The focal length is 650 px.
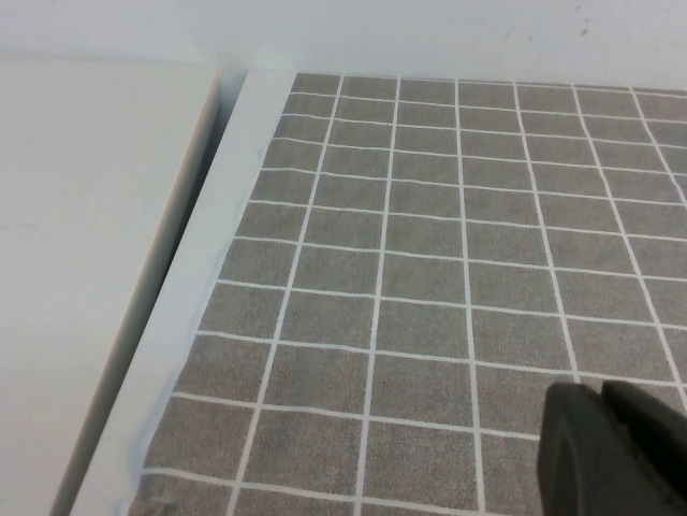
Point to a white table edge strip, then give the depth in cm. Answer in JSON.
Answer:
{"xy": [205, 278], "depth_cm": 36.9}

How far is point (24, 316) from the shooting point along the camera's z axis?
343 mm

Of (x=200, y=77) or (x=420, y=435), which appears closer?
(x=420, y=435)

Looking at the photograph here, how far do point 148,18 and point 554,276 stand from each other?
401mm

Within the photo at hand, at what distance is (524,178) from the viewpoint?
46.1cm

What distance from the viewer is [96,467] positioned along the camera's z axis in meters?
0.277

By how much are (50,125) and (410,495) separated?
0.395 metres

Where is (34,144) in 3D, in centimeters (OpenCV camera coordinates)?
(-22.2, -8.9, 47.7)

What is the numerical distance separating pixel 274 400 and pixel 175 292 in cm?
9.5

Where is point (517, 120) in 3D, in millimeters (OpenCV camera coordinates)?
(145, -118, 527)

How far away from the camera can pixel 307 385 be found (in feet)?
1.021

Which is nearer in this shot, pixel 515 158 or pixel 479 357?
pixel 479 357

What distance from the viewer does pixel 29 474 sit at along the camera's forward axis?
0.273 m

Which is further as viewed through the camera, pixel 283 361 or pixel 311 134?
pixel 311 134

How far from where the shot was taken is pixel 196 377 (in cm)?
31.3

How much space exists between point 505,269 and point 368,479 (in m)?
0.164

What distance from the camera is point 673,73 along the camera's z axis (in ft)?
1.886

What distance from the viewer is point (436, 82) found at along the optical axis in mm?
580
